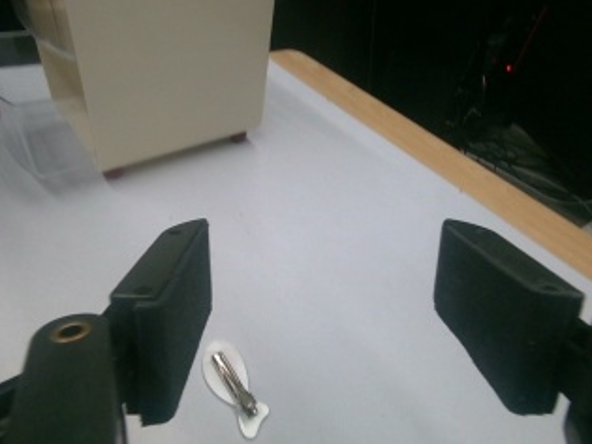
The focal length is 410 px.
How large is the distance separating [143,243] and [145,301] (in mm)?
237

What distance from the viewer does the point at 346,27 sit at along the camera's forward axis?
1503 millimetres

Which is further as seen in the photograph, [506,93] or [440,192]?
[506,93]

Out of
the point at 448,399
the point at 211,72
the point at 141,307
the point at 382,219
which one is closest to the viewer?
the point at 141,307

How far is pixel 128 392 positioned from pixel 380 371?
0.204 metres

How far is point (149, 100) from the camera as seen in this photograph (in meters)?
0.303

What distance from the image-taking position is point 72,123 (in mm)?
275

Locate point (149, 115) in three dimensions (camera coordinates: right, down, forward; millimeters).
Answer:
(-114, -82, 311)

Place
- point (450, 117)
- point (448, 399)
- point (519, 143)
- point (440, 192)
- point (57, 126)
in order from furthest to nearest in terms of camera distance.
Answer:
point (519, 143) → point (450, 117) → point (440, 192) → point (57, 126) → point (448, 399)

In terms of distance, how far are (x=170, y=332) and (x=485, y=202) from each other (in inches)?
16.78

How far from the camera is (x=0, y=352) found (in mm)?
212

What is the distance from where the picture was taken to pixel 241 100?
36.5cm

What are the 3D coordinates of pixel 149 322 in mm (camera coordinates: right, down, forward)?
(-24, 16, 65)

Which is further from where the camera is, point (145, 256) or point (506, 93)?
point (506, 93)

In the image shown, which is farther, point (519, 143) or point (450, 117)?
point (519, 143)

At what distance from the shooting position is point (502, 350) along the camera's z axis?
77mm

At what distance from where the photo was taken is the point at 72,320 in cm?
6.4

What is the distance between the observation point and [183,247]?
3.31 inches

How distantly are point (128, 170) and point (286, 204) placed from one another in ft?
0.457

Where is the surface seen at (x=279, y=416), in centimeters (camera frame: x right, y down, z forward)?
(-0.9, 10.3, 21.4)

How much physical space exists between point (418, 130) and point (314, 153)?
18.9 cm

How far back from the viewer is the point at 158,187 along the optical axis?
33.6 cm

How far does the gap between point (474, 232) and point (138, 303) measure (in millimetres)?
72
